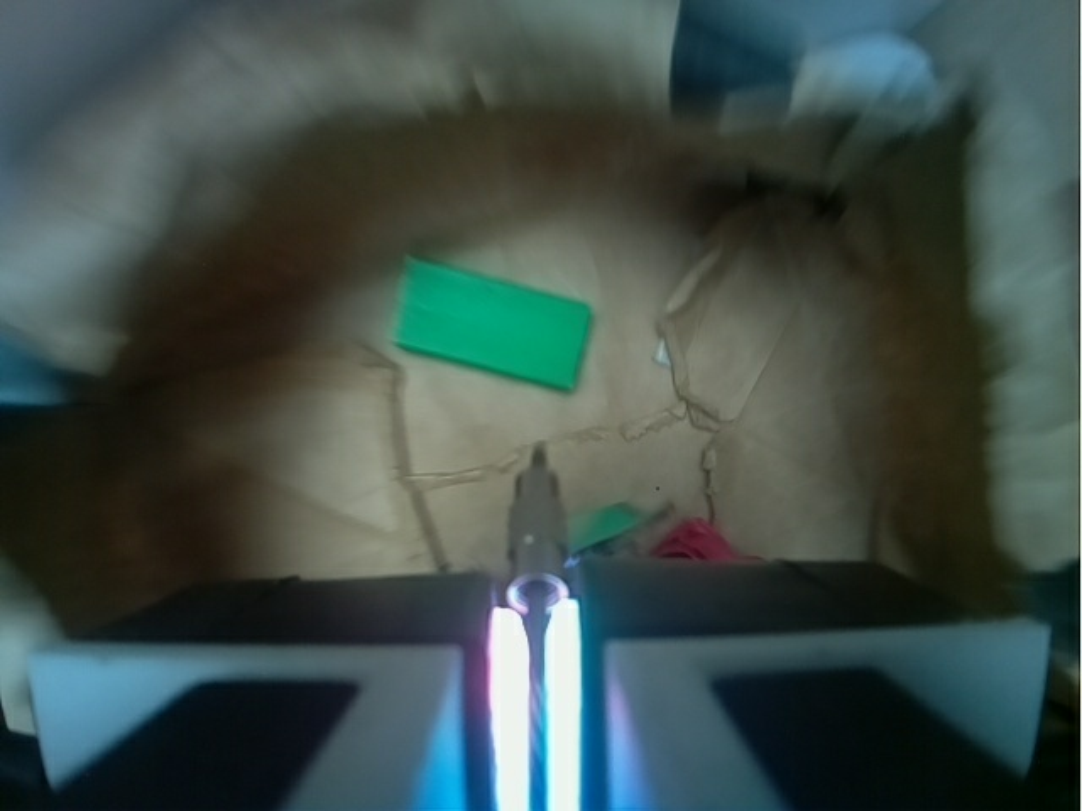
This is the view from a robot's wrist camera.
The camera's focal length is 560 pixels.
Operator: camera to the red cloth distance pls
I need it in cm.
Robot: It's about 18.4 cm away.
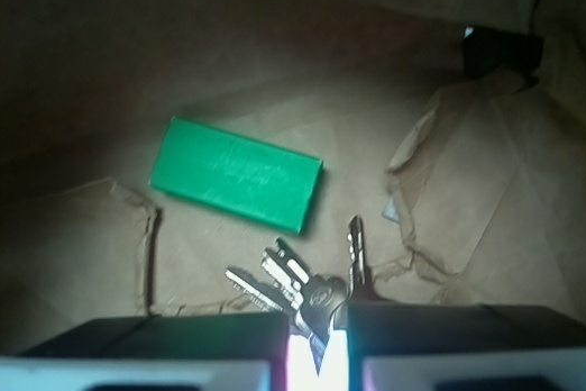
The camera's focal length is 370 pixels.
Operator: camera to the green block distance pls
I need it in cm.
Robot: It's about 13.7 cm away.
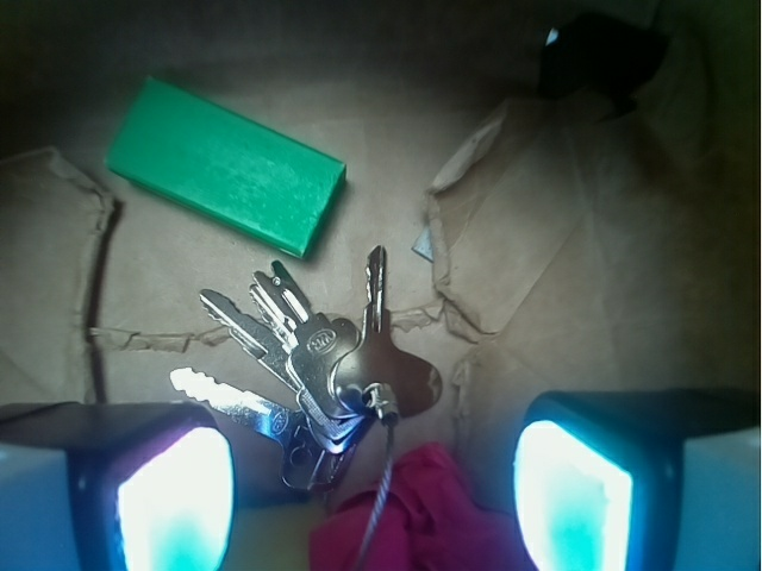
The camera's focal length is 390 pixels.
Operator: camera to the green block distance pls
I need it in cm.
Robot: It's about 10.5 cm away.
